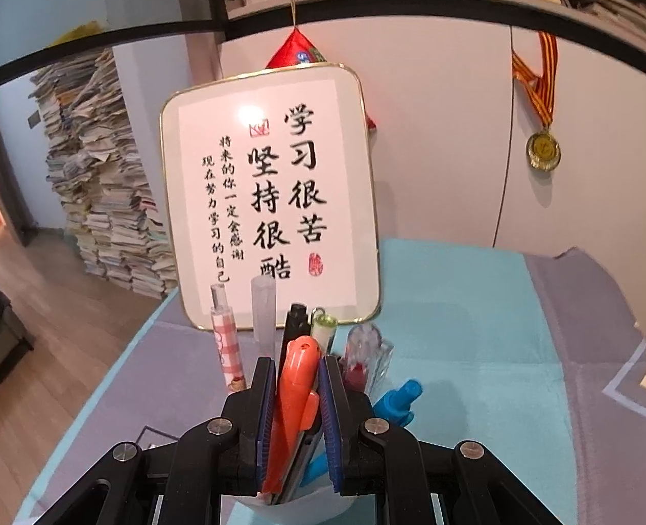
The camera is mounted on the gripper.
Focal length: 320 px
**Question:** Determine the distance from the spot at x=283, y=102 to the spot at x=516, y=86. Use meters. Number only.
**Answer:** 0.381

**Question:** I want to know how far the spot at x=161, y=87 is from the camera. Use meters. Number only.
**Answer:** 0.502

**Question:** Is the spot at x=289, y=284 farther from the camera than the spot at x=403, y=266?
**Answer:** no

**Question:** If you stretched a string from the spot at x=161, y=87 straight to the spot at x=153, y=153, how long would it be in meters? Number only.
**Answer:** 0.167

